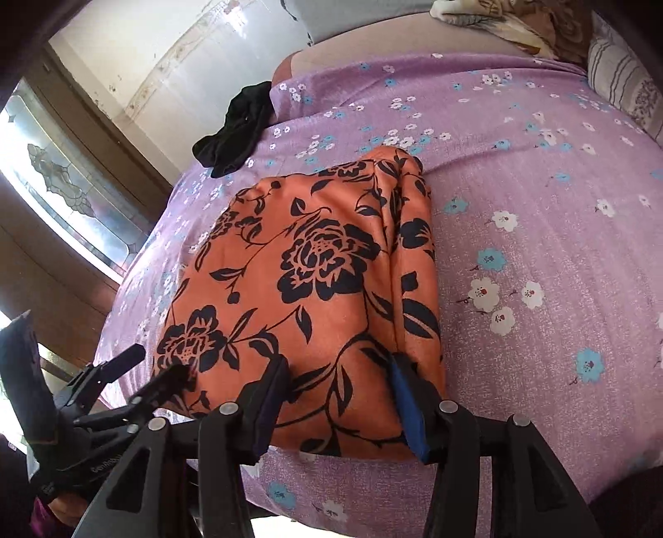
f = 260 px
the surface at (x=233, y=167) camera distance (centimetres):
54.6
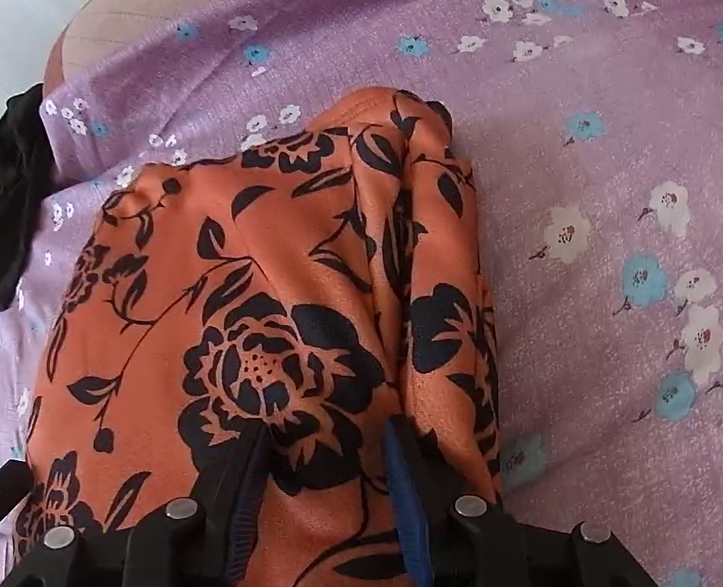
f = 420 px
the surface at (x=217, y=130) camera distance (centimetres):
31.8
